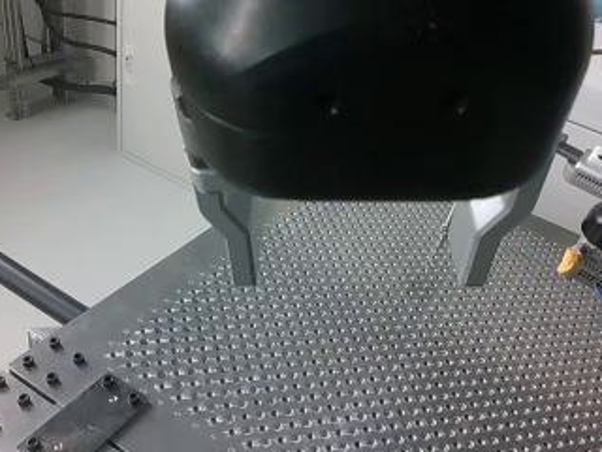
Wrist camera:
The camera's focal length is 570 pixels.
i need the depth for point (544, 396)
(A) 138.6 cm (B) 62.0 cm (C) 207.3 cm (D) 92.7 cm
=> B
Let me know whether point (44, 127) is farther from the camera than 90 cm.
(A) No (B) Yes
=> B
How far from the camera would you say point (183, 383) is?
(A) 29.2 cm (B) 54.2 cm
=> B
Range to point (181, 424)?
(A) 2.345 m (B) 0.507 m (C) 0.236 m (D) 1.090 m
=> B
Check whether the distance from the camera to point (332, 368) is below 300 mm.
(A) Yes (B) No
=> B
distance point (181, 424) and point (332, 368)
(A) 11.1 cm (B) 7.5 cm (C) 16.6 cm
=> C
